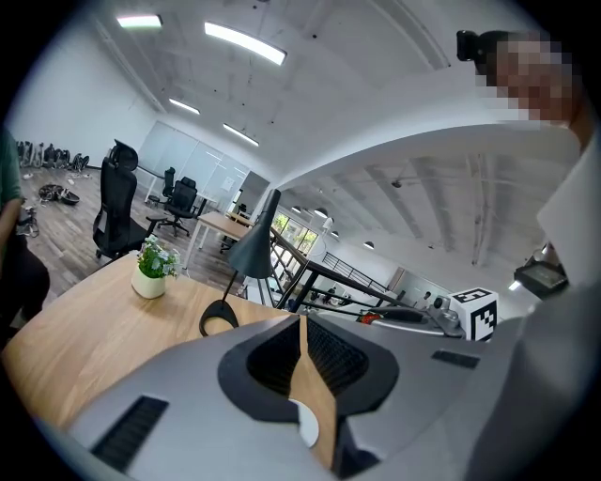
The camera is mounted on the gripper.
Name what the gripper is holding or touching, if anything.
A flat wooden utensil, like a spatula.
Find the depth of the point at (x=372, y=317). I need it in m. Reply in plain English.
0.18 m or so.
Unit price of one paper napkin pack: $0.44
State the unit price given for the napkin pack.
The napkin pack's unit price is $0.44.
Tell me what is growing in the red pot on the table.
The pot is white; it holds a small flowering plant.
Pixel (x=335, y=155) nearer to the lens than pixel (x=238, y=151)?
yes
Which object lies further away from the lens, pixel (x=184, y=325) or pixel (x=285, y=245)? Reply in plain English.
Farther: pixel (x=285, y=245)
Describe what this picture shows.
A fisheye view of a bright open office with a light wooden table holding a small potted plant and a dark lamp, black office chairs behind it, and a grey gripper in the foreground.
